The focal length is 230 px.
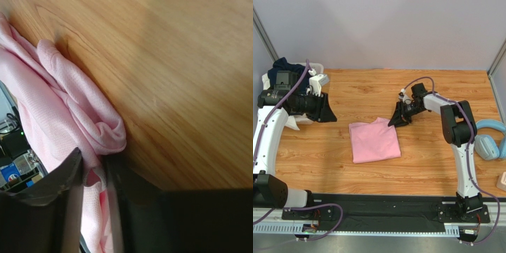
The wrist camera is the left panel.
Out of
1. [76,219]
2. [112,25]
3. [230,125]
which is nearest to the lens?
[230,125]

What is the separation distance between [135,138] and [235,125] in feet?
0.186

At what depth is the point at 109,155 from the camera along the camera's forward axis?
0.135m

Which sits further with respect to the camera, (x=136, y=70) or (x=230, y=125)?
(x=136, y=70)

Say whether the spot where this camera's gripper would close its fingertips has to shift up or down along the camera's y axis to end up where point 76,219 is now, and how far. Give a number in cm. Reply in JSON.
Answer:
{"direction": "down", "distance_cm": 3.0}

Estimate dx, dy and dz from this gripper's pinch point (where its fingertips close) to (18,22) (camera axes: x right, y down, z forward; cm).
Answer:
(-7.8, -11.2, 4.6)

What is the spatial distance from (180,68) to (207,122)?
18 mm

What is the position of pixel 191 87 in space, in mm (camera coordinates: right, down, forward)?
(19, -12, 71)

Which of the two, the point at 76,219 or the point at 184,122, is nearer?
the point at 184,122

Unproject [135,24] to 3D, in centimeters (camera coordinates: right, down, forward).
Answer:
(0.3, -3.5, 7.7)

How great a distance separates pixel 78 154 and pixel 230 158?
0.256ft

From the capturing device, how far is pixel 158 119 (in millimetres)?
92

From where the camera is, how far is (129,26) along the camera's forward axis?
0.263ft

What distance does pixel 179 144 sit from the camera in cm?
9.1

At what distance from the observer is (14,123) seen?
621 mm

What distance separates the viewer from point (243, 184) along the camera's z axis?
2.93 inches

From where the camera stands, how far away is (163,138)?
0.096m

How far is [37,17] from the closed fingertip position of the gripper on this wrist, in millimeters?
101

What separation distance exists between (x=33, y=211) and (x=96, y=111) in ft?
0.291

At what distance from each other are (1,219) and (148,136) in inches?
3.02

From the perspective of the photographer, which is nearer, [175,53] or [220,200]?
[220,200]

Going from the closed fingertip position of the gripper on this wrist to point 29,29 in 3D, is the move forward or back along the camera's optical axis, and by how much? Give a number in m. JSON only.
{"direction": "forward", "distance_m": 0.029}

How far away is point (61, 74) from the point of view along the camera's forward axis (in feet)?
0.416

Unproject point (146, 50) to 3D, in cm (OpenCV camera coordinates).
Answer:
(0.7, -2.6, 7.9)

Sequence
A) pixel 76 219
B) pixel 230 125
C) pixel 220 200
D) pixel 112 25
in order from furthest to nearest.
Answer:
pixel 76 219, pixel 112 25, pixel 230 125, pixel 220 200

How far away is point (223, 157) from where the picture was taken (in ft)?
0.247

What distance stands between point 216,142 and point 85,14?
7.6 centimetres
